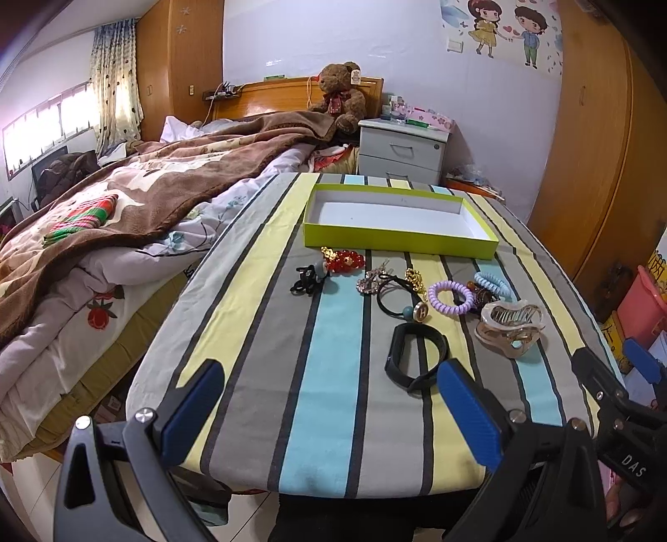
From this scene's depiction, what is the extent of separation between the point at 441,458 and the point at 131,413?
0.825 feet

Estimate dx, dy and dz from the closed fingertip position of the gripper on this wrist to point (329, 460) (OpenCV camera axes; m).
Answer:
(0.000, 0.084, 0.016)

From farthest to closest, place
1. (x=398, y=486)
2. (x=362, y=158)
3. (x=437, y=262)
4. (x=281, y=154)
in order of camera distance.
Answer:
1. (x=362, y=158)
2. (x=281, y=154)
3. (x=437, y=262)
4. (x=398, y=486)

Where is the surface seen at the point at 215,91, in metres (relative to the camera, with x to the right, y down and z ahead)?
(-0.983, -1.678, 1.555)

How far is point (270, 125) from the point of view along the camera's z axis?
1.09 metres

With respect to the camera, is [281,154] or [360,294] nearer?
[360,294]

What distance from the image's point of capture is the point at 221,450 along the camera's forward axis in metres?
0.14

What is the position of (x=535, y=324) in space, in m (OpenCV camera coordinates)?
(0.204, 0.037, 0.192)

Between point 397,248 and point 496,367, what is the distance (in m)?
0.19

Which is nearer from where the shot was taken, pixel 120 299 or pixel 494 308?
pixel 494 308

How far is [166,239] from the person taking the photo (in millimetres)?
470

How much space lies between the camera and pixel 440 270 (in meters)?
0.31

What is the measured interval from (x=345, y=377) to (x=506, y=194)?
160.7 centimetres

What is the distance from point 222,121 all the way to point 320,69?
0.83m

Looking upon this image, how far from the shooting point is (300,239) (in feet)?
1.14

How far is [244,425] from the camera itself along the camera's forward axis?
16.2 centimetres

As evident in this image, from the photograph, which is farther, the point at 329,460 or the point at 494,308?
the point at 494,308

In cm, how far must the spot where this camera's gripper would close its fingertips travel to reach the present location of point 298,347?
9.4

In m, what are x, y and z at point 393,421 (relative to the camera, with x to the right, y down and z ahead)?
(0.047, 0.101, 0.168)

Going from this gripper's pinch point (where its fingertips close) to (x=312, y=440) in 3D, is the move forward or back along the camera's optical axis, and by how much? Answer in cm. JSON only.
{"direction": "forward", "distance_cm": 2.7}

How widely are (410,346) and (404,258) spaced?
138 mm

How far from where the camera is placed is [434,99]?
1.10 meters

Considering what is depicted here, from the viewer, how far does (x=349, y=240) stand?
32.5cm

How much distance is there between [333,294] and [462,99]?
1514mm

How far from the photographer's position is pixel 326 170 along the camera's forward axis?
1.00 metres

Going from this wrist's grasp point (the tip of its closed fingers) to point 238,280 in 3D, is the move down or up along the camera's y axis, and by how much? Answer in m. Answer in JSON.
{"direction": "up", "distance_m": 0.041}

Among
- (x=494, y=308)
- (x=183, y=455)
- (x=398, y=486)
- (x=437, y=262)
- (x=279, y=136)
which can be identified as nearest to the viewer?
(x=183, y=455)
